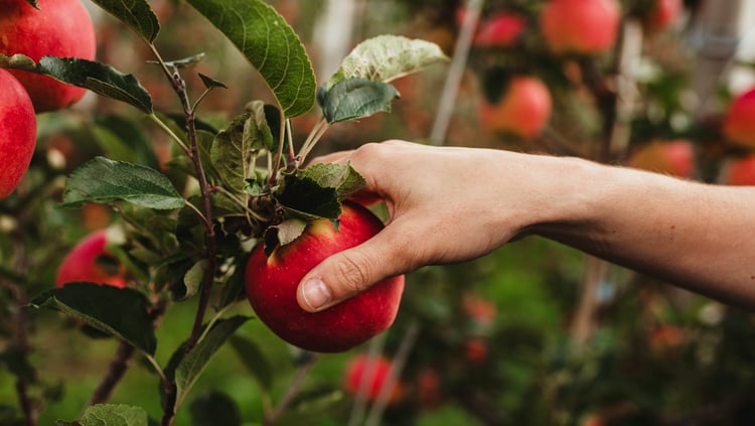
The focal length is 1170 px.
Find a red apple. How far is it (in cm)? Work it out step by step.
Pixel: (296, 264)
Opposite edges: (248, 288), (403, 286)
Apparent size = √((403 - 248)² + (288 - 286)²) = 155 px
Real size ≈ 7.7 cm
Distance = focal length × real size / apparent size = 1170 × 7.7 / 155 = 58.1 cm
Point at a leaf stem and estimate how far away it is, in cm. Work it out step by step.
Pixel: (313, 138)
Opposite edges: (299, 160), (325, 120)
Apparent size = √((325 - 299)² + (160 - 120)²) = 48 px
Real size ≈ 2.4 cm
Distance = focal length × real size / apparent size = 1170 × 2.4 / 48 = 58.5 cm
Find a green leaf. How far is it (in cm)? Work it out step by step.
Pixel: (106, 311)
Opposite edges: (47, 291), (153, 328)
Apparent size = √((153 - 47)² + (328 - 291)²) = 112 px
Real size ≈ 5.7 cm
Distance = focal length × real size / apparent size = 1170 × 5.7 / 112 = 59.5 cm
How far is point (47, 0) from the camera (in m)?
0.574
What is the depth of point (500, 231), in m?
0.619
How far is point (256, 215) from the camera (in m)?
0.583
